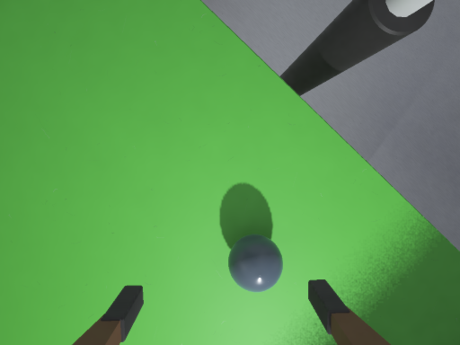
left-right and up-down from the gripper axis to the spot at (47, 9): 225 mm to the left, 238 mm up
the spot at (178, 99) from fingertips, gripper axes: 62 mm to the left, 128 mm up, 248 mm forward
L/R offset from the gripper to the ball at (255, 263): 37 mm to the right
